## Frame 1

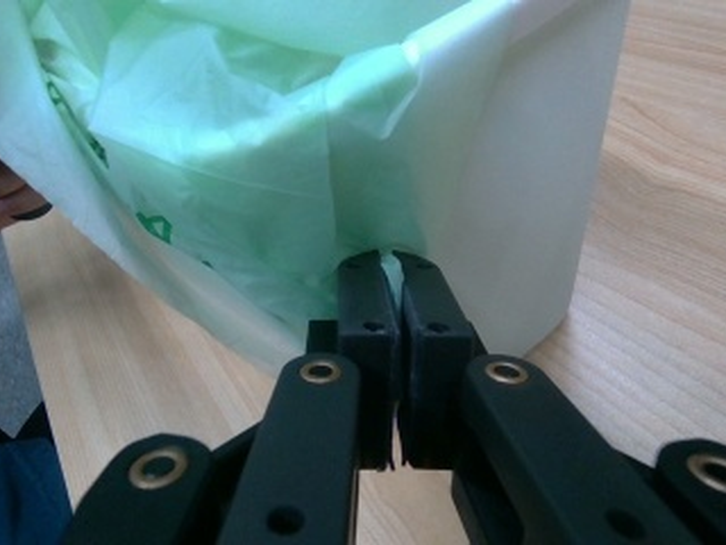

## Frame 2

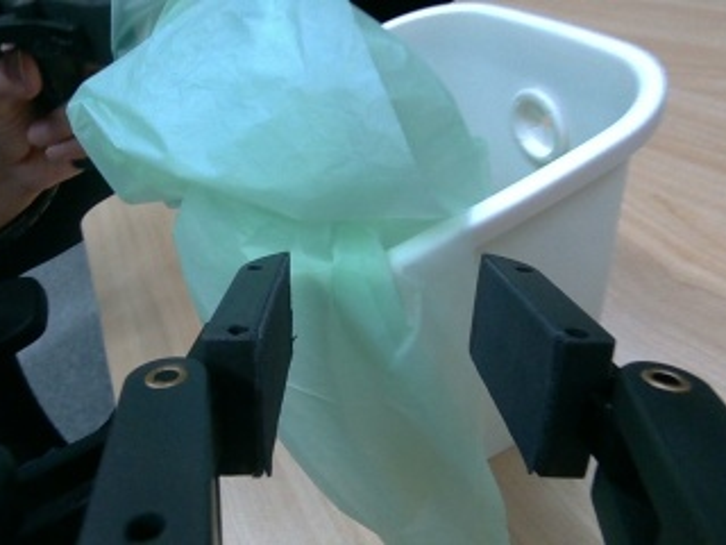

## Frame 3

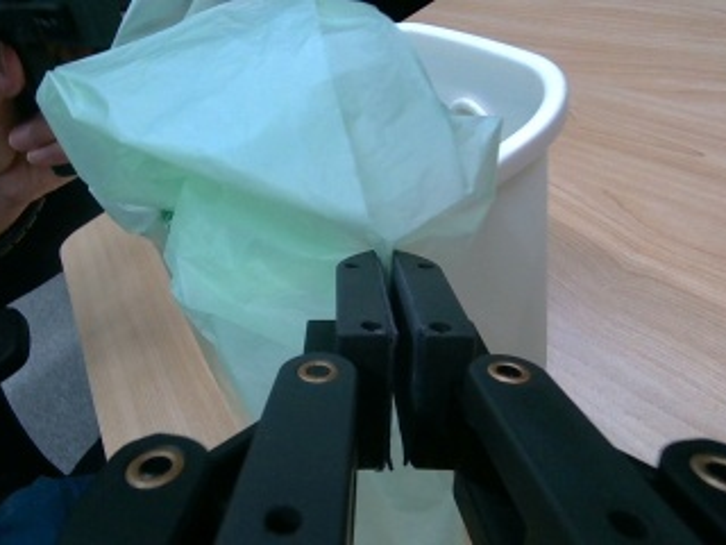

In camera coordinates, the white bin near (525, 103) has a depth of 15.6 centimeters.
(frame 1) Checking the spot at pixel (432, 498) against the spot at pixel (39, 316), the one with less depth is the spot at pixel (432, 498).
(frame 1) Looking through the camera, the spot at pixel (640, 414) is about 18.3 centimeters away.
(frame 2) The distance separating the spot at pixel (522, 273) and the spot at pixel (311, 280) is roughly 4.9 centimeters.
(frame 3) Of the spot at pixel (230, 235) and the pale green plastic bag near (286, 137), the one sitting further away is the spot at pixel (230, 235).
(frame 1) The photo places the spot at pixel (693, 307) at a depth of 20.1 centimeters.
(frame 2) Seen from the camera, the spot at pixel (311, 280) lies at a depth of 12.0 centimeters.
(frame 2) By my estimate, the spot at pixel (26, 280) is 43.5 centimeters from the camera.
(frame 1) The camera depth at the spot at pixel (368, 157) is 9.2 centimeters.
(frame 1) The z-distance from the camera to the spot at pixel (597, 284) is 21.8 centimeters.
